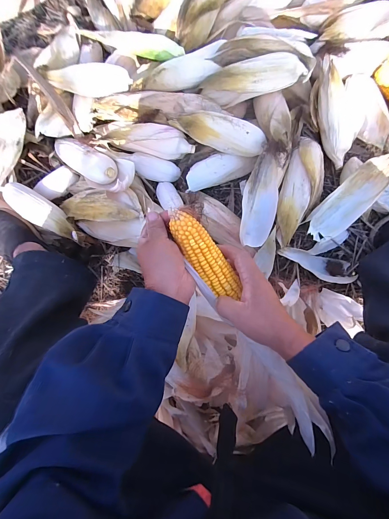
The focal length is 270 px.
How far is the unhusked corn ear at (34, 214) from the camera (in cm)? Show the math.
Edges: (1, 188), (76, 237)
True size ≈ 19.2 cm
Size in the image = √((76 − 1)² + (237 − 188)²) = 90 px
Depth = focal length × true size ÷ size in the image = 270 × 19.2 ÷ 90 = 57.6 cm
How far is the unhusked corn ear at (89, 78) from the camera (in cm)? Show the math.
Edges: (48, 80), (131, 80)
True size ≈ 17.5 cm
Size in the image = 131 − 48 = 83 px
Depth = focal length × true size ÷ size in the image = 270 × 17.5 ÷ 83 = 56.9 cm
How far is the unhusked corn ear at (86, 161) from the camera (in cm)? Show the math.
Edges: (54, 144), (116, 177)
True size ≈ 14.8 cm
Size in the image = √((116 − 54)² + (177 − 144)²) = 70 px
Depth = focal length × true size ÷ size in the image = 270 × 14.8 ÷ 70 = 57.1 cm
